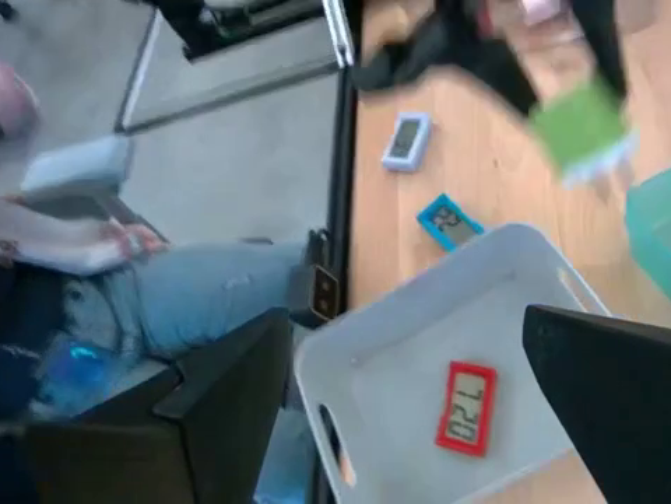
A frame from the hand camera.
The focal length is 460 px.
Can you tell me the distance from the gripper's fingers to the tray near column 373, row 361 (m)? Roughly is fine. -> approximately 0.29 m
